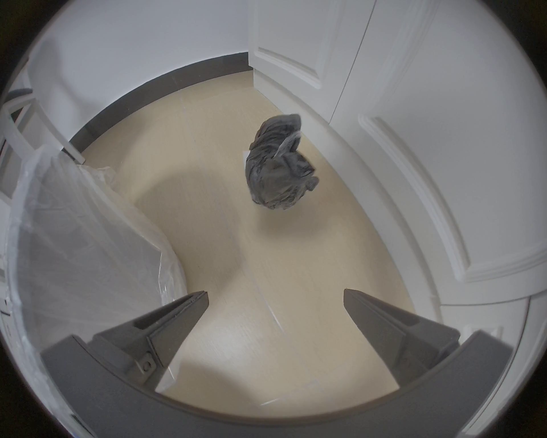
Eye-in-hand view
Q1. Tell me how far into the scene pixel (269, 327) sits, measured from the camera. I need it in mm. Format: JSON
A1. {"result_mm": 210}

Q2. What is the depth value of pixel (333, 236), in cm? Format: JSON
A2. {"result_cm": 27.0}

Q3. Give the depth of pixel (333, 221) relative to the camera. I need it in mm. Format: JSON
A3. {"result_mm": 281}

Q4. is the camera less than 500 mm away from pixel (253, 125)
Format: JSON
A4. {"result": true}

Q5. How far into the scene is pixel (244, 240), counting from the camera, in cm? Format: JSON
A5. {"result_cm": 25.4}

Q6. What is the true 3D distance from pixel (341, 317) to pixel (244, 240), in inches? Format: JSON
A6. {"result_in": 8.8}

